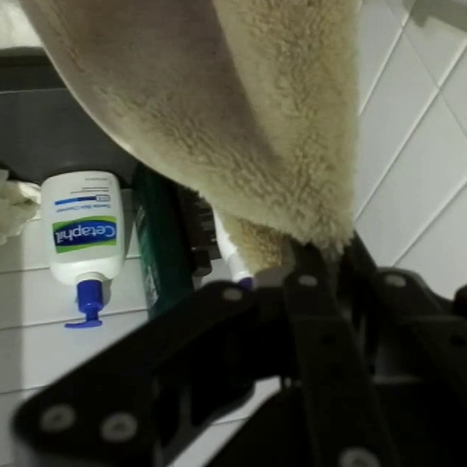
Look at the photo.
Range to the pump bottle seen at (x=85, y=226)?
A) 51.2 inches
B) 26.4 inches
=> B
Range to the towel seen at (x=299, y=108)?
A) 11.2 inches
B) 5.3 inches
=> B
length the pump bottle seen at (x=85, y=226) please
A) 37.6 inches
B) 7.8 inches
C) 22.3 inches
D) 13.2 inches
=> B
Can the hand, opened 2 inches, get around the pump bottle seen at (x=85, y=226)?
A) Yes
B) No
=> B
